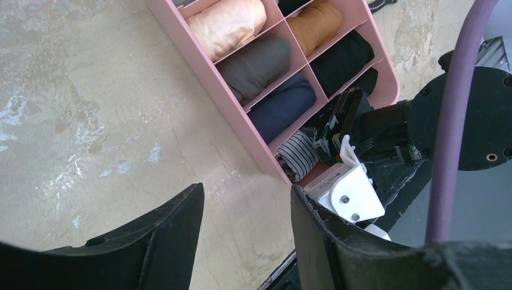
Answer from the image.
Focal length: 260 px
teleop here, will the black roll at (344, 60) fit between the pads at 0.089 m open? yep
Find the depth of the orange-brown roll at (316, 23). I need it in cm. Estimated at 34.1 cm.
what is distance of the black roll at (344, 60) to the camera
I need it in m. 0.351 m from the camera.
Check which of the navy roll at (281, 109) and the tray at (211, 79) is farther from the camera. The navy roll lies farther out.
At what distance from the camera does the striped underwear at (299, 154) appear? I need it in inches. 11.9 in or so.
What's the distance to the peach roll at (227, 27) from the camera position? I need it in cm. 28.7 cm from the camera.
